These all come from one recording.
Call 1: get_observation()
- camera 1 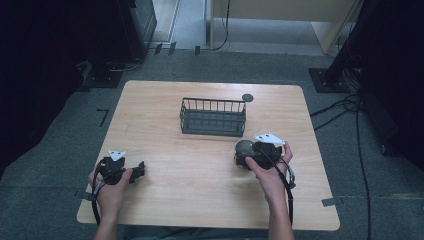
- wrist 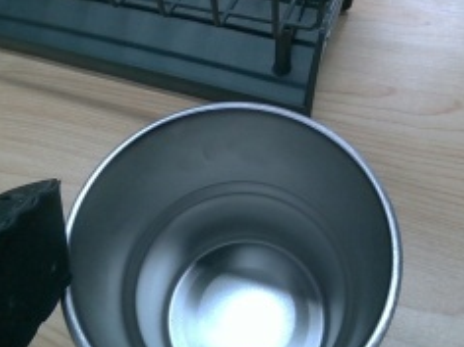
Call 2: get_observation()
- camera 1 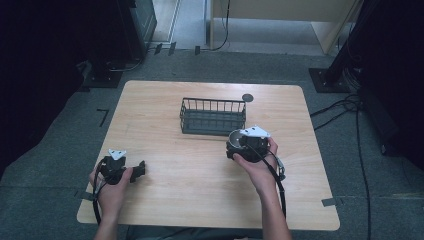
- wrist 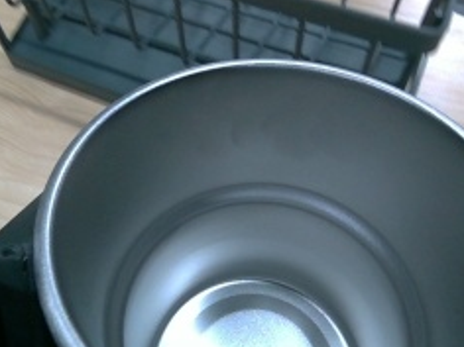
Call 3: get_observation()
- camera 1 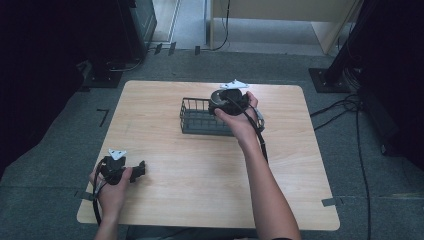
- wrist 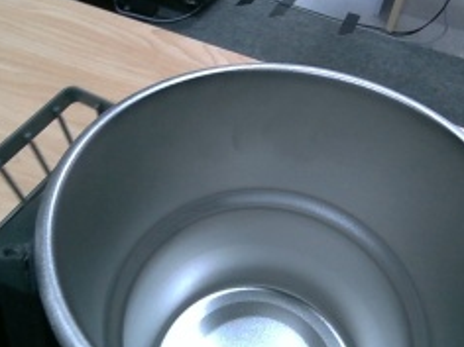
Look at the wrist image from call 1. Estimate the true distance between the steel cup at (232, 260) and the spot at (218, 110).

About 7.5 cm.

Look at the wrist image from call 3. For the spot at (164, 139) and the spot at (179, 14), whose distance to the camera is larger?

I think the spot at (179, 14).

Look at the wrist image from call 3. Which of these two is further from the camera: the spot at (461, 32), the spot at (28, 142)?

The spot at (461, 32) sits farther back.

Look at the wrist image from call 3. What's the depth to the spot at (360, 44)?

Looks like 141.6 cm.

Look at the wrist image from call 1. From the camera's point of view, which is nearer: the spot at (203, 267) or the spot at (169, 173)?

The spot at (169, 173) is nearer.

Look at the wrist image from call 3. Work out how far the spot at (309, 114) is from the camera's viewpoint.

Its depth is about 9.2 cm.

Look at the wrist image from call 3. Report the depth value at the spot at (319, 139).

The depth is 9.5 cm.

